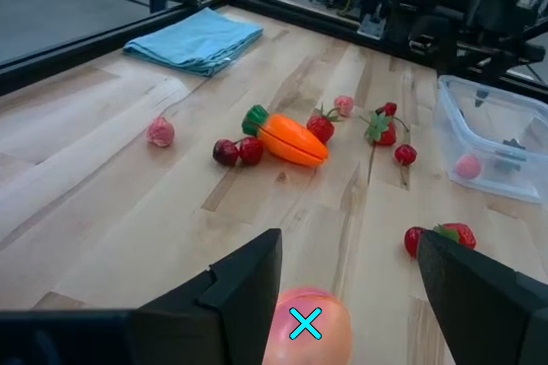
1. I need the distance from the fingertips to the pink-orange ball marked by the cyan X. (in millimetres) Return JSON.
{"answer_mm": 99}
